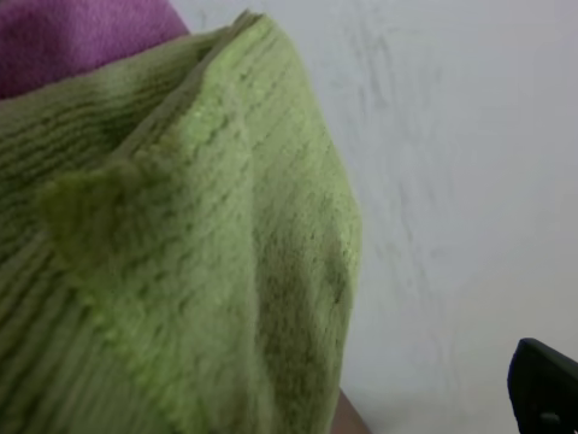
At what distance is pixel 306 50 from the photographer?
0.253m

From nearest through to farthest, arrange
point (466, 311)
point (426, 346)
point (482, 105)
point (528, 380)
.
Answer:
point (528, 380) < point (482, 105) < point (466, 311) < point (426, 346)

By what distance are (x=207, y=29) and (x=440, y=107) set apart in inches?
6.39

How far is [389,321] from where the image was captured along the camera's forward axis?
44.0 centimetres

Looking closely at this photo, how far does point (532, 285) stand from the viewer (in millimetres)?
365

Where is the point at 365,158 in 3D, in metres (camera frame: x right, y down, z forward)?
(0.060, -0.045, 0.301)

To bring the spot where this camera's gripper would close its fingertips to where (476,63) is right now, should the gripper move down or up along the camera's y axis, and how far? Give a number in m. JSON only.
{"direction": "up", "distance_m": 0.133}

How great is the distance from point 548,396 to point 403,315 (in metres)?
0.371

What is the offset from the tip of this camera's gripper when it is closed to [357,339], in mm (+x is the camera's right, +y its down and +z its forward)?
(75, 116, 378)

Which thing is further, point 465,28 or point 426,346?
point 426,346

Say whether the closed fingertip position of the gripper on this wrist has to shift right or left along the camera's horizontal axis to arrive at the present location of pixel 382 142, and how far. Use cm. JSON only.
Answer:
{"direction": "right", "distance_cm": 6.2}

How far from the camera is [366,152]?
297 millimetres

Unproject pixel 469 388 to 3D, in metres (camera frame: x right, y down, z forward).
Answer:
(0.254, 0.242, 0.526)

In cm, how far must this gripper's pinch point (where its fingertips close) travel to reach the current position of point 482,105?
23.2

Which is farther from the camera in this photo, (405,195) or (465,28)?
(405,195)

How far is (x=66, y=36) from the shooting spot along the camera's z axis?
0.336 feet

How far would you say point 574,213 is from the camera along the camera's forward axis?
0.302 m

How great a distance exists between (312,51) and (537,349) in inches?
8.81

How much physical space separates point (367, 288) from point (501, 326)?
0.164 m

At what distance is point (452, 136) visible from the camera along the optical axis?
277 millimetres

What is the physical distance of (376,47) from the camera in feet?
0.804

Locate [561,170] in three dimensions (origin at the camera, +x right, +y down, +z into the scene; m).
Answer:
(0.209, -0.036, 0.278)

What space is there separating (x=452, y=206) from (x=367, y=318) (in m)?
0.181

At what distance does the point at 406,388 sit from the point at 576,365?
1.764 ft

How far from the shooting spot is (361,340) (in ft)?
1.555

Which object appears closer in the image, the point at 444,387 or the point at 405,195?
the point at 405,195

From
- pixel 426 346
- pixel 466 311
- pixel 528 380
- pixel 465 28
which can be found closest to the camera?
pixel 528 380
